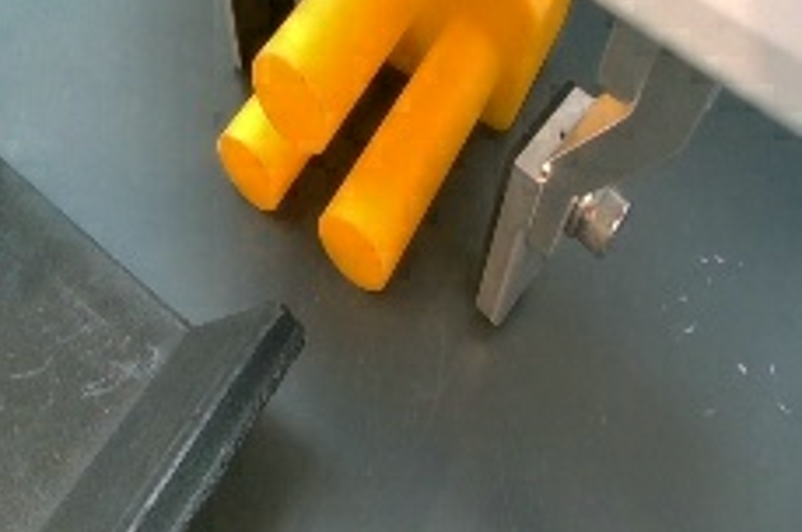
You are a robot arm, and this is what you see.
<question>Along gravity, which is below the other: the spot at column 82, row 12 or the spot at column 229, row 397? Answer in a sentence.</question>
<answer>The one that's lower is the spot at column 82, row 12.</answer>
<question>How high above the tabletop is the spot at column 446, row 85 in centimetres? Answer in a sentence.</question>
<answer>Measured up from the tabletop, the spot at column 446, row 85 is at 2 centimetres.</answer>
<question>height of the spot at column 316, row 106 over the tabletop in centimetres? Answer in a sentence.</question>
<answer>The spot at column 316, row 106 is 4 centimetres above the tabletop.</answer>
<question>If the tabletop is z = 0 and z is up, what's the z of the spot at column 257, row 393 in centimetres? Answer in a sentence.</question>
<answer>The spot at column 257, row 393 is 4 centimetres above the tabletop.</answer>
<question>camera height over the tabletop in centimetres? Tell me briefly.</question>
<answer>The camera is 11 centimetres above the tabletop.</answer>
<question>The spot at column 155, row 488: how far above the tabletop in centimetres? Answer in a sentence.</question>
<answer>Measured up from the tabletop, the spot at column 155, row 488 is at 4 centimetres.</answer>
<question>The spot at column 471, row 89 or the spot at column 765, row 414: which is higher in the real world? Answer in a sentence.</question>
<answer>Of the spot at column 471, row 89 and the spot at column 765, row 414, the spot at column 471, row 89 is higher.</answer>
